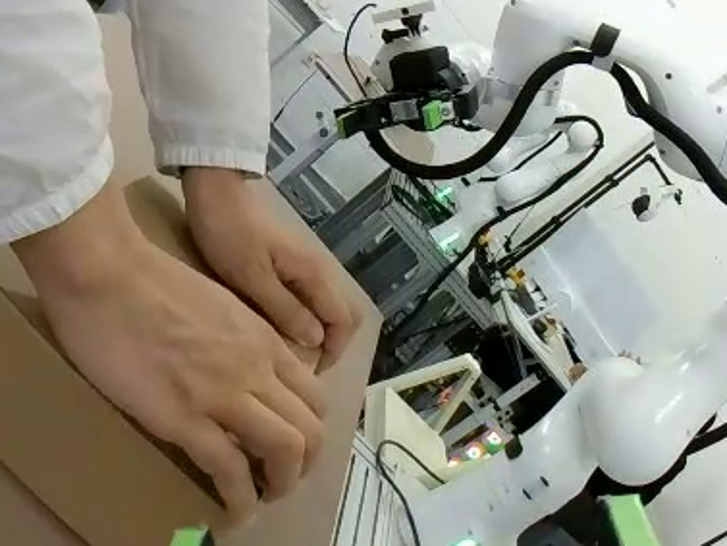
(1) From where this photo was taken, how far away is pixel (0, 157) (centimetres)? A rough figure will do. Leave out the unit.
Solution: 25
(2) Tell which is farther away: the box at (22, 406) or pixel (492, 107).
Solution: pixel (492, 107)
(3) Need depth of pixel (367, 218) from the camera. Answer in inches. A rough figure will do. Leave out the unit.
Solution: 105
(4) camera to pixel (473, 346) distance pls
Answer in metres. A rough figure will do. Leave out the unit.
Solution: 2.75
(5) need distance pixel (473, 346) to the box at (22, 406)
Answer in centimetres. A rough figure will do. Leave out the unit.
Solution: 252
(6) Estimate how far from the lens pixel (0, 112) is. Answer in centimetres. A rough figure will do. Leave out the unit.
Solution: 25
